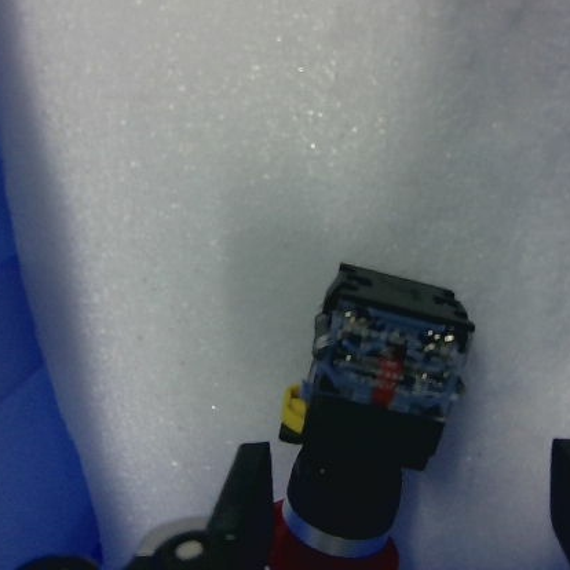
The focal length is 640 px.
What would it take, sideways and vertically, for the arm to point at the red button @ (383, 393) (centimeters)? Round it. left by 1, then up by 2
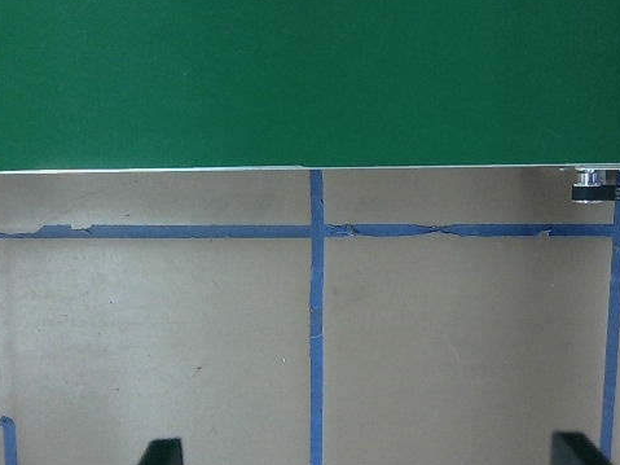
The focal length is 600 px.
What would it take, sideways and vertically, for the arm to point at the belt @ (316, 49) (centimeters)? Round it. left by 1, then up by 15
